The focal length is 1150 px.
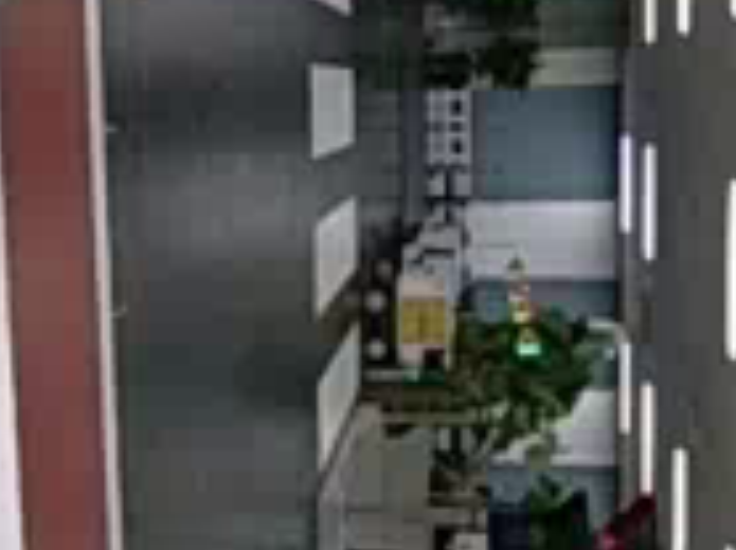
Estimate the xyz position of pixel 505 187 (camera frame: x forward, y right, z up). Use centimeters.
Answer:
(1118.6, 124.1, 83.7)

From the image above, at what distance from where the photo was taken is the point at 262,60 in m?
5.208

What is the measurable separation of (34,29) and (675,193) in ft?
27.917

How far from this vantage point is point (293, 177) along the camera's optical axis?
19.848ft

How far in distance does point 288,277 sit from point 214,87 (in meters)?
1.786

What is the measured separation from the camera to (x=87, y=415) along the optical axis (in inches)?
115.36

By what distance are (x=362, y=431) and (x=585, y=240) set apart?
12.606 feet

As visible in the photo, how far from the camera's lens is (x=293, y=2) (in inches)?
237.43

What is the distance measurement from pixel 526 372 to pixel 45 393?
281.88 inches

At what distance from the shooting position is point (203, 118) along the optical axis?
4182 millimetres

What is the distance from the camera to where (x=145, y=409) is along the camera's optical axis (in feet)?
11.330

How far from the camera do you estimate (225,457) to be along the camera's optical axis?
4.505m

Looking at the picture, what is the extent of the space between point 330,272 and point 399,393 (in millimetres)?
1960

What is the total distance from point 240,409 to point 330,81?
312.5 centimetres

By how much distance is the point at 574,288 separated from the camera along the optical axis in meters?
11.334

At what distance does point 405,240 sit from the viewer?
36.224 ft

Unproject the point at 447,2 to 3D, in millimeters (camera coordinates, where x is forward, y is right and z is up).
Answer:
(11492, 740, 2700)

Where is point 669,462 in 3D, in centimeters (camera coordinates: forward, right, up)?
(1088.3, 260.3, -165.4)
